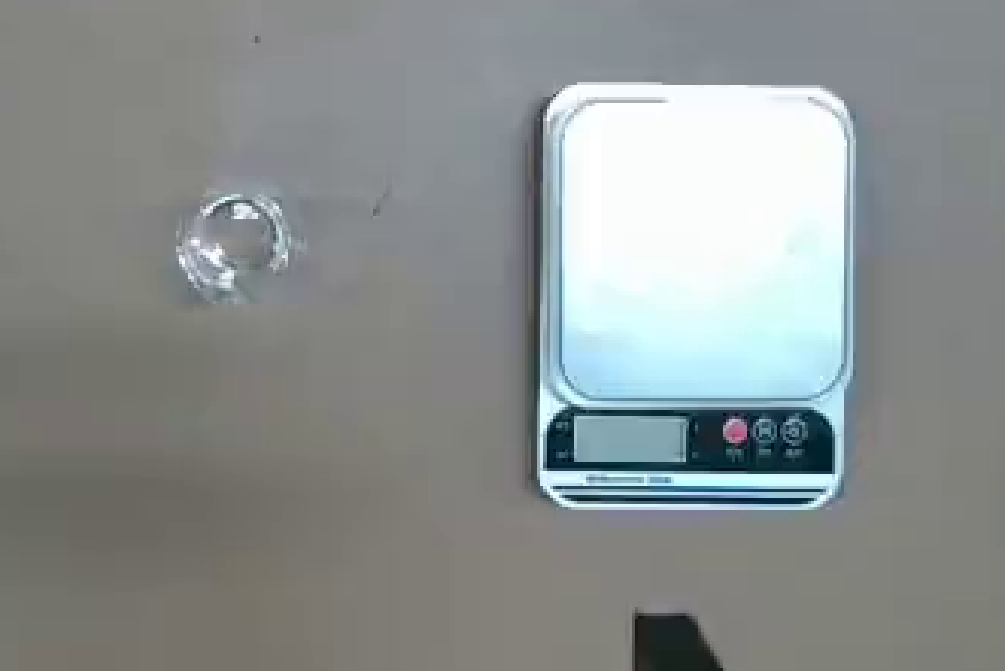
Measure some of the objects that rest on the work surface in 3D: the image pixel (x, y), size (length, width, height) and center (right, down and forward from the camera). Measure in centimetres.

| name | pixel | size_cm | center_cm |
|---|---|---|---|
| white digital kitchen scale | [696, 244] | [20.0, 14.3, 3.0] | [8.8, -1.8, 57.7] |

